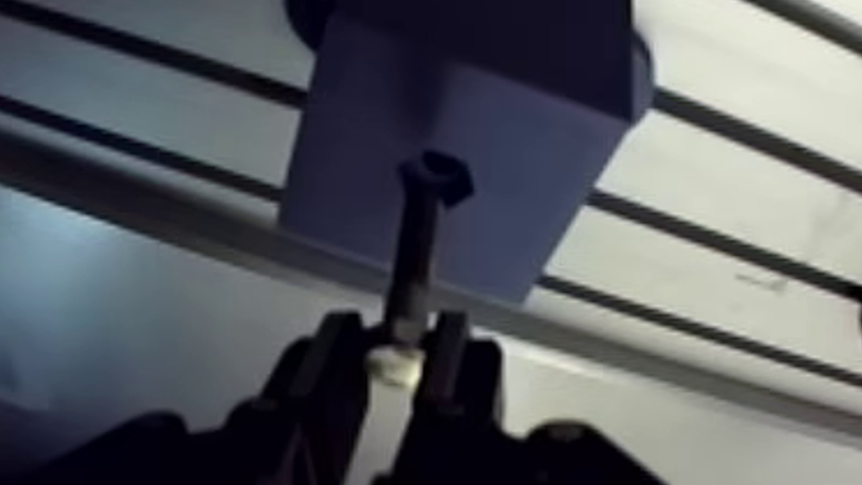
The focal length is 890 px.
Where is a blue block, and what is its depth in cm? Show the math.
Position in the image: (481, 68)
Endpoints: (317, 55), (611, 153)
Size in pixels = √((611 - 317)² + (153 - 55)²) = 310 px
True size ≈ 7.3 cm
Depth = focal length · true size / size in pixels = 890 · 7.3 / 310 = 21.0 cm
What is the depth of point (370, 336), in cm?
17.6
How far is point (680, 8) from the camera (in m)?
0.258
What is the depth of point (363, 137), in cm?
21.3
